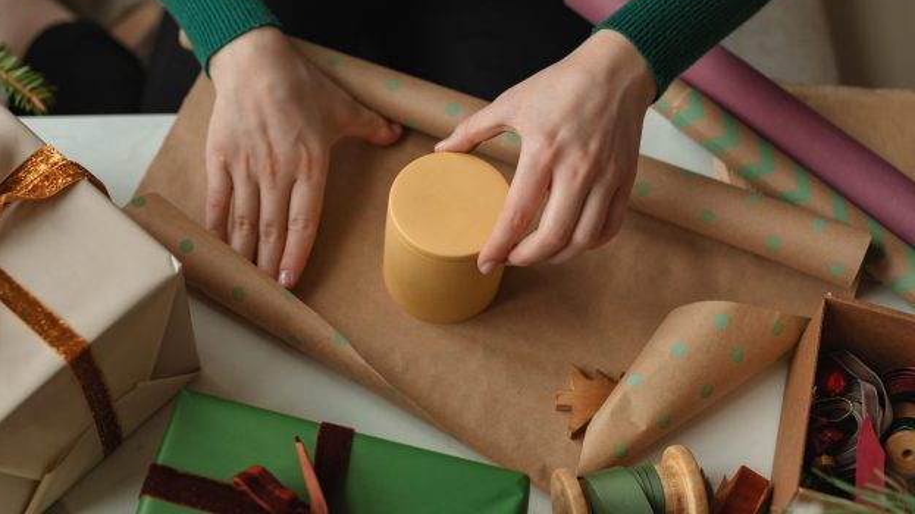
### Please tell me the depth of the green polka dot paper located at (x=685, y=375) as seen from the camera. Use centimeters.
89.5

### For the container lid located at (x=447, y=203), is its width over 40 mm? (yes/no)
yes

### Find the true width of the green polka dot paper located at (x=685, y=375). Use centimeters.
6.1

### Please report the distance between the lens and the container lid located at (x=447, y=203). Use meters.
0.898

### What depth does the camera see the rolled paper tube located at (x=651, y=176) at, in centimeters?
98.9

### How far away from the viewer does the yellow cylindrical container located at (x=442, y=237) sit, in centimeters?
88.4

